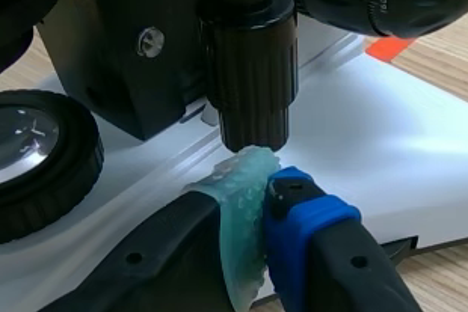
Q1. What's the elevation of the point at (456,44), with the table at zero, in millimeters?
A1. approximately 0 mm

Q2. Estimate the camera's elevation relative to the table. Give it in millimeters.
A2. approximately 207 mm

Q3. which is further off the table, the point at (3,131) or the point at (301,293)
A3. the point at (301,293)

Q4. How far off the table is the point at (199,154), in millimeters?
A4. approximately 69 mm

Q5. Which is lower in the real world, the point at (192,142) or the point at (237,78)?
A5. the point at (192,142)

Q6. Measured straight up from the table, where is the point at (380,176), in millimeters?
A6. approximately 48 mm

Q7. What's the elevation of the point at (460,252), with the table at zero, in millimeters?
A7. approximately 0 mm

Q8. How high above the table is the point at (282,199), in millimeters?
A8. approximately 127 mm

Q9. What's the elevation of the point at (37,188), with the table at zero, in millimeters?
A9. approximately 84 mm

